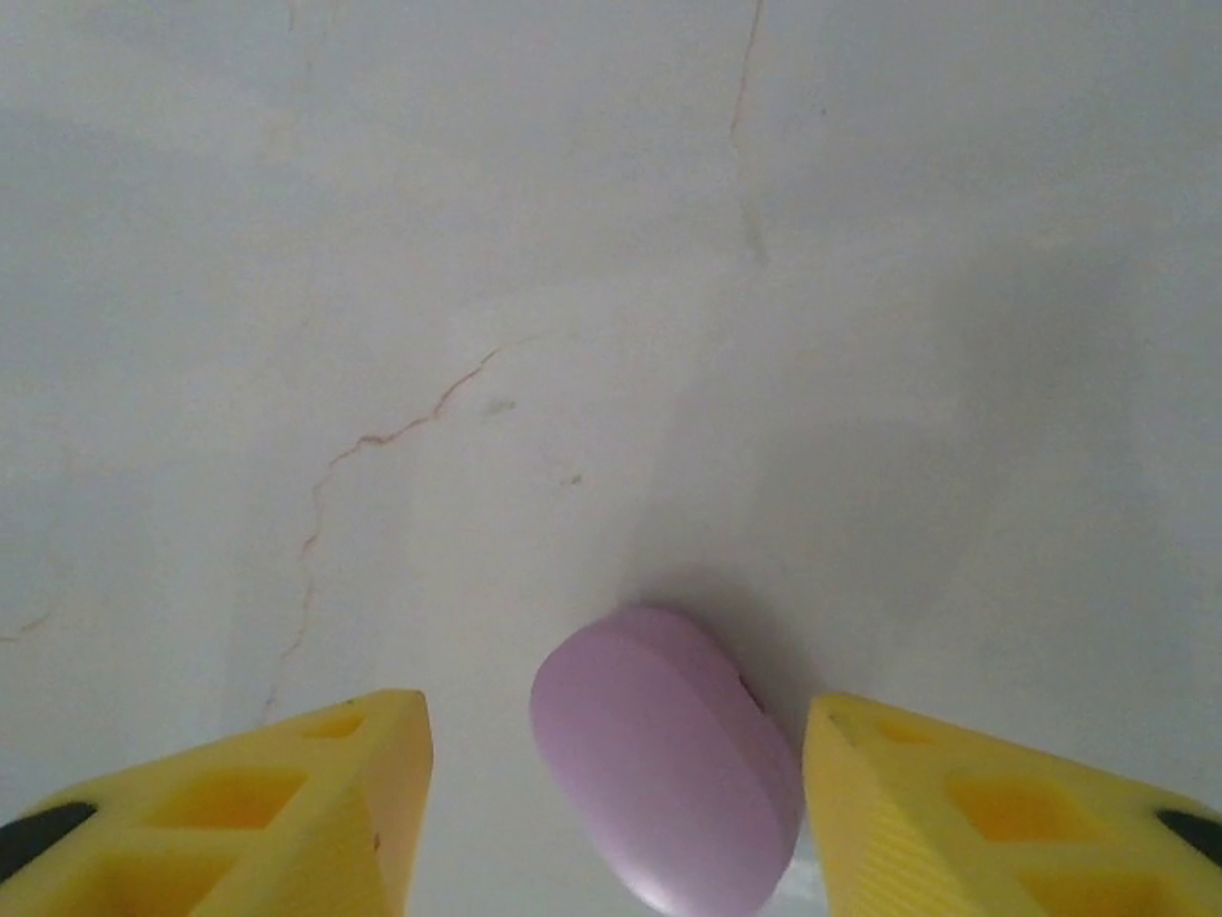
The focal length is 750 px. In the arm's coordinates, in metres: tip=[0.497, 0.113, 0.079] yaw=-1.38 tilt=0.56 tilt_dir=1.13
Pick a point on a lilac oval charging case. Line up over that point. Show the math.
Lilac oval charging case: pixel (680, 778)
Going straight down, the gripper lands at: (757, 587)
Gap right in the picture ≈ -0.005 m
Gap up in the picture ≈ -0.028 m
Picture right, in the arm's axes = (cos(yaw), sin(yaw)) = (cos(-1.38), sin(-1.38)) = (0.190, -0.982)
Picture up, in the arm's axes = (-sin(yaw), cos(yaw)) = (0.982, 0.190)
Move = gap right * picture right + gap up * picture up = -0.005 * (0.190, -0.982) + (-0.028) * (0.982, 0.190) = (-0.028, 0.000) m
New position = tip + move = (0.497, 0.113) + (-0.028, 0.000) = (0.469, 0.113) m
Distance to move = sqrt((-0.028)^2 + 0.000^2) = 0.028 m
Lined up before the move (within 0.02 m)? 0.028 >= 0.02, so no
